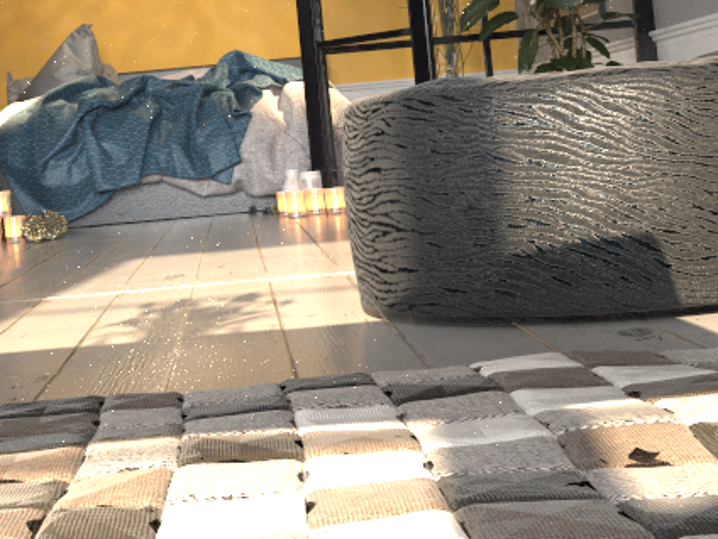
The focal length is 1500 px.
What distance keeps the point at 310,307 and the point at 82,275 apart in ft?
4.17

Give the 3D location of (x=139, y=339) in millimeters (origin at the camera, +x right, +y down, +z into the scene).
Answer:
(-336, 108, 2303)

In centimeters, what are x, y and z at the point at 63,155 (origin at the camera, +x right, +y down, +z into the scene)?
(-125, -48, 628)

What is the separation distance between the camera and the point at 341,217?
5.42m

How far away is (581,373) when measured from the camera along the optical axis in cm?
155

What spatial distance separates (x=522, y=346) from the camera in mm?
1931

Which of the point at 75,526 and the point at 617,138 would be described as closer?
the point at 75,526

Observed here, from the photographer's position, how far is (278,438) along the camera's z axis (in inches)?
52.3

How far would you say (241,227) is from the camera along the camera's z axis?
5.30 meters

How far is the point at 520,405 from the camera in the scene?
56.3 inches

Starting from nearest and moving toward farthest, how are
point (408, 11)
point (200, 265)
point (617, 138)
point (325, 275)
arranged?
point (617, 138) < point (325, 275) < point (200, 265) < point (408, 11)

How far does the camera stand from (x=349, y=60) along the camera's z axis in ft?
19.1

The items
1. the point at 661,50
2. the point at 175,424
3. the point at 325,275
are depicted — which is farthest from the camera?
the point at 661,50

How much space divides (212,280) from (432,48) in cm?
256

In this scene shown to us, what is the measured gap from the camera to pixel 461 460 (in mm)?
1210

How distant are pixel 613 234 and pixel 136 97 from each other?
4762 millimetres

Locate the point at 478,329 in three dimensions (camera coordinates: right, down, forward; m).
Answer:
(0.16, 0.08, 2.13)

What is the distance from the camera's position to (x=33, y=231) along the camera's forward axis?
5412 millimetres

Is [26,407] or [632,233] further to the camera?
[632,233]

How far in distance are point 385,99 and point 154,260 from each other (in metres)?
1.91

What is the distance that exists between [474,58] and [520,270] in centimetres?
404

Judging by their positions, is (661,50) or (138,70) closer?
(661,50)

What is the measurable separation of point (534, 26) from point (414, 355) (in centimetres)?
428
